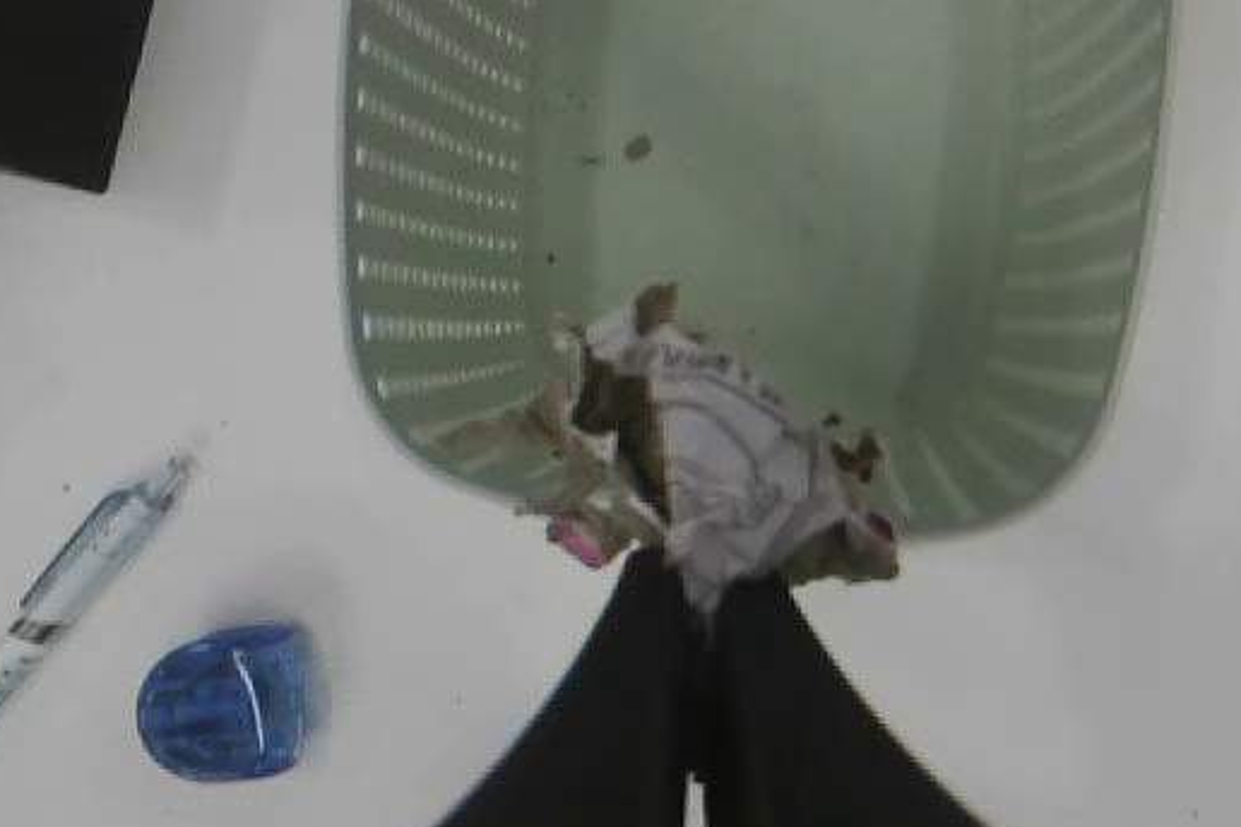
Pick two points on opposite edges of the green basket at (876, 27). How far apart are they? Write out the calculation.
True span ≈ 15.6 cm
Edge pixels: (345, 170), (1153, 170)
Span in pixels = 1153 - 345 = 808 px
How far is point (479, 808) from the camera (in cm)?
7.5
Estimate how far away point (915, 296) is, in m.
0.30
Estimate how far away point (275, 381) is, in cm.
32.8
